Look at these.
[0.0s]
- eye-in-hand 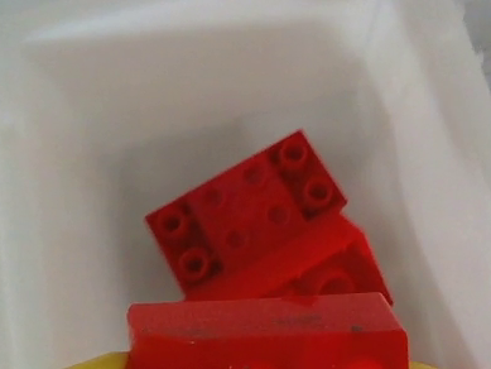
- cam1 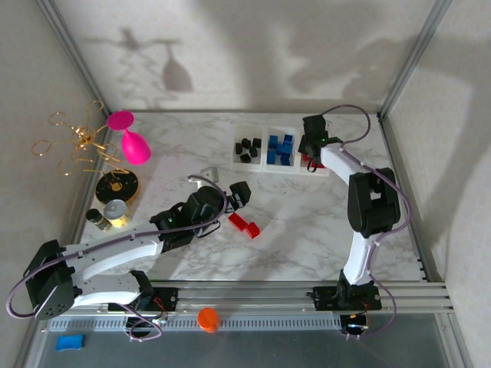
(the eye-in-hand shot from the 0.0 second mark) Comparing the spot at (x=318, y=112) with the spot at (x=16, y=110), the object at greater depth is the spot at (x=318, y=112).
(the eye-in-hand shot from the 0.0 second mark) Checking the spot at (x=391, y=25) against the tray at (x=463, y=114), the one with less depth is the tray at (x=463, y=114).
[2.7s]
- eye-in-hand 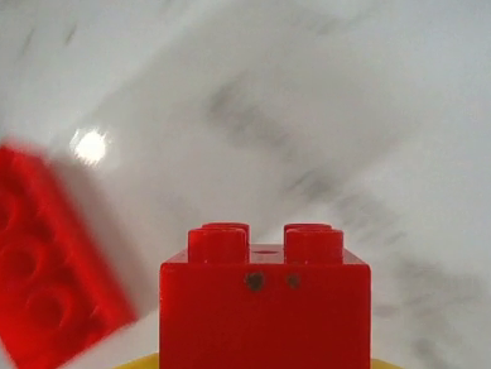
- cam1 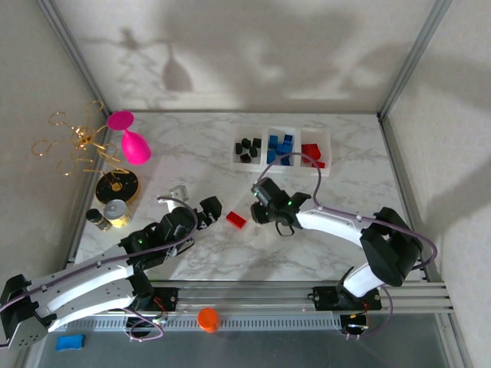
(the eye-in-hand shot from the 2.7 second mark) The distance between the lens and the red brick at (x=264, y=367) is 3 in.
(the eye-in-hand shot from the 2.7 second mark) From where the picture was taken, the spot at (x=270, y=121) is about 6 in away.
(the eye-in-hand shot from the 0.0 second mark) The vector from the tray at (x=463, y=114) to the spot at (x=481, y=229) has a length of 1 in.
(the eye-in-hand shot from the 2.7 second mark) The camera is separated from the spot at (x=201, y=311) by 3 in.
